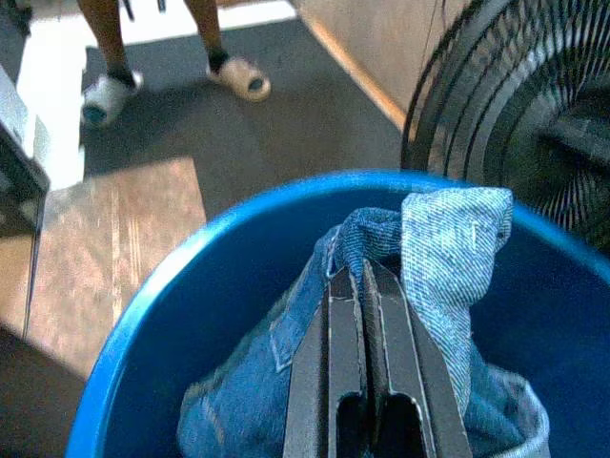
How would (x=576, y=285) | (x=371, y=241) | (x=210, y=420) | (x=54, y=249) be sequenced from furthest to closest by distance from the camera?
(x=54, y=249) > (x=576, y=285) > (x=210, y=420) > (x=371, y=241)

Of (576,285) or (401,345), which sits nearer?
(401,345)

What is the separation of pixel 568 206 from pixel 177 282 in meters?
0.395

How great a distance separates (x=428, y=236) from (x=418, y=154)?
30.5 centimetres

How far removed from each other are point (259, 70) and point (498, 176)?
3.604 ft

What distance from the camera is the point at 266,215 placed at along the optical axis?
9.32 inches

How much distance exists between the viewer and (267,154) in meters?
1.039

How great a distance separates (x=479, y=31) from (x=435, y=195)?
0.294 m

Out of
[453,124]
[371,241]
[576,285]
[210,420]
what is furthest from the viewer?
[453,124]

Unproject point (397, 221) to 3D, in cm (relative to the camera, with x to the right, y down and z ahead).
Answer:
(2.8, -0.2, 11.9)

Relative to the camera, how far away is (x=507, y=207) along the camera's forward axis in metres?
0.114

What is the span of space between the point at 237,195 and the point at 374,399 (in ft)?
2.952

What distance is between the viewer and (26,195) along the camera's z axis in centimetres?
92.3

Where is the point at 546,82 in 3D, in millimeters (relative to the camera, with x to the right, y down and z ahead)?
(212, -130, 341)

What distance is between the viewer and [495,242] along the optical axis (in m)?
0.110

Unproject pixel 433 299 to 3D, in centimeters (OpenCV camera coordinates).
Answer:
(3.3, 1.8, 10.2)

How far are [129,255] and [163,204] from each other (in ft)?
0.491

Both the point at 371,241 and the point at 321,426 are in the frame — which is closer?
the point at 321,426

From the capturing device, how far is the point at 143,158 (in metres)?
1.030

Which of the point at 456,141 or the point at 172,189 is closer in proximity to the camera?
the point at 456,141

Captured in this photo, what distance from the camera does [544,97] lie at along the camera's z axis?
347mm

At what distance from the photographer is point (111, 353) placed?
17.0 cm

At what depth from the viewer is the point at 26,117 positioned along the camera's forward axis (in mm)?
970
